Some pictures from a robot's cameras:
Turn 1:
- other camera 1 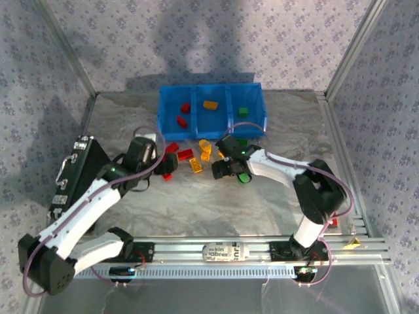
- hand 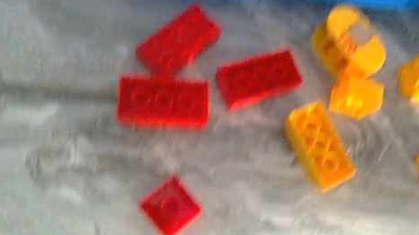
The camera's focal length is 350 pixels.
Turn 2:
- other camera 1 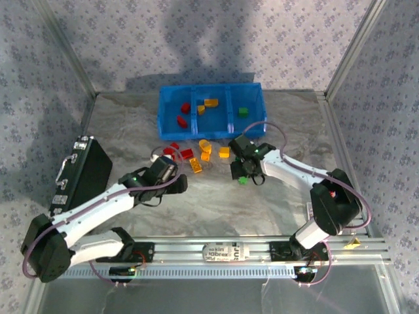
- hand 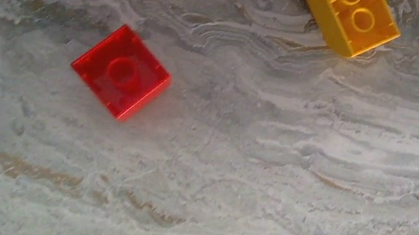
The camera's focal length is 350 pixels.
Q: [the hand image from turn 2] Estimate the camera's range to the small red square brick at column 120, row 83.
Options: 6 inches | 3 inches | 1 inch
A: 6 inches
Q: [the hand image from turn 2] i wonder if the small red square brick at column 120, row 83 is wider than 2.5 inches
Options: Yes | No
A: No
